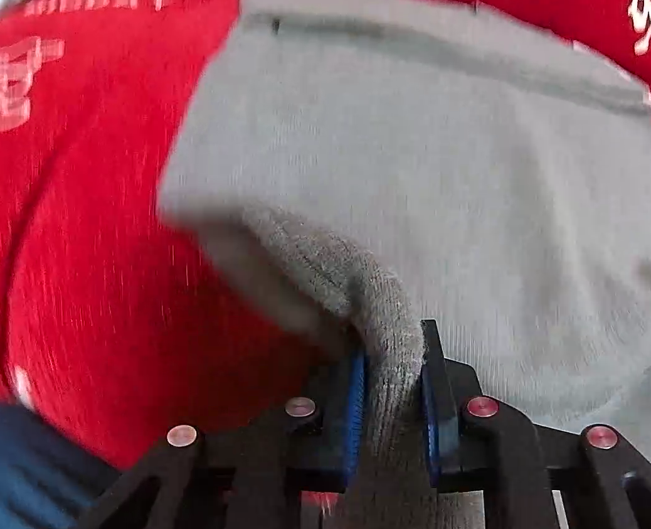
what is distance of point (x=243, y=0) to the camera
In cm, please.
~27.3 cm
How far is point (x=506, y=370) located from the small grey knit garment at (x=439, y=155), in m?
~0.125 m
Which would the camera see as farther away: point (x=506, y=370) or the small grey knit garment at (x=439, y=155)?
The small grey knit garment at (x=439, y=155)
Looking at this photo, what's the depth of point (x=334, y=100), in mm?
~218 mm
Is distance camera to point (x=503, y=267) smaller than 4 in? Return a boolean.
False
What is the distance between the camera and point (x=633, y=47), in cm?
~42.6 cm
